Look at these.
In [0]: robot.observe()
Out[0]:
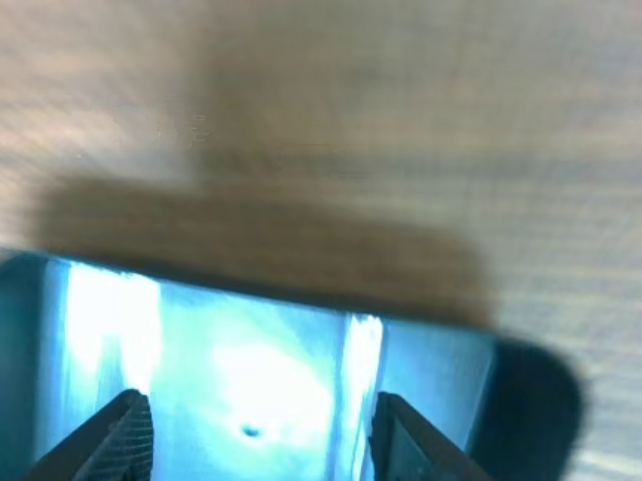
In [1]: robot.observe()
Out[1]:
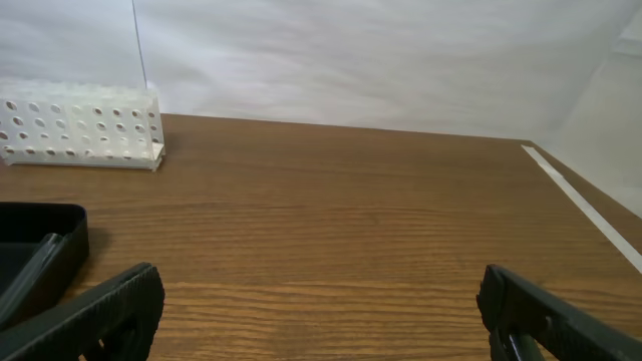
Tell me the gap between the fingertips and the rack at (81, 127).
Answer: 431 millimeters
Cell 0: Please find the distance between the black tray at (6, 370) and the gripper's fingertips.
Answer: 112 millimeters
